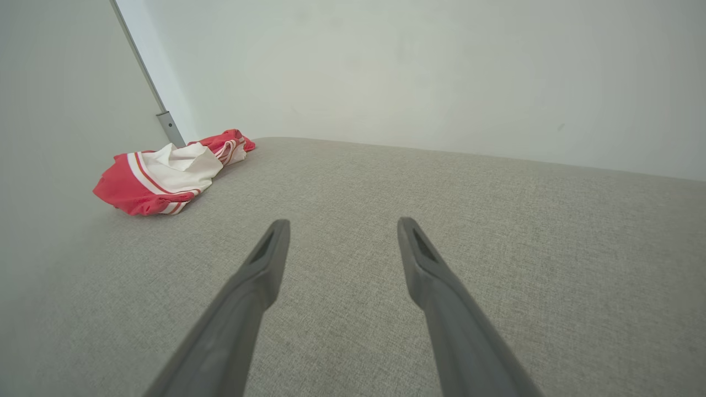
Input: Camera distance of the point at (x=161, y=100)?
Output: approx. 0.942 metres
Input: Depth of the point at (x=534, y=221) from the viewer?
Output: approx. 0.216 metres
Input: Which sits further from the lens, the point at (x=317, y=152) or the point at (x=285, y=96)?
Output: the point at (x=285, y=96)
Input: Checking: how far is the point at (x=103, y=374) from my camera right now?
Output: approx. 0.173 metres
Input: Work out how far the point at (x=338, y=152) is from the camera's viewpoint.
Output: approx. 0.424 metres
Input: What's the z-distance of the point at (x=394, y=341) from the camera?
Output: approx. 0.154 metres
